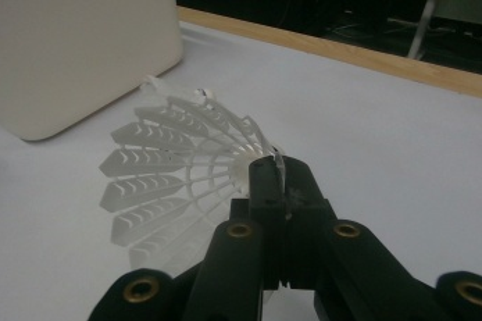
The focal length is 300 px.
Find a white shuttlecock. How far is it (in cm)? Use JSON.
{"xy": [177, 164], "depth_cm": 16.5}
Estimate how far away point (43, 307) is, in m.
0.208
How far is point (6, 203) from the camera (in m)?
0.275
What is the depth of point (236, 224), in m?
0.075
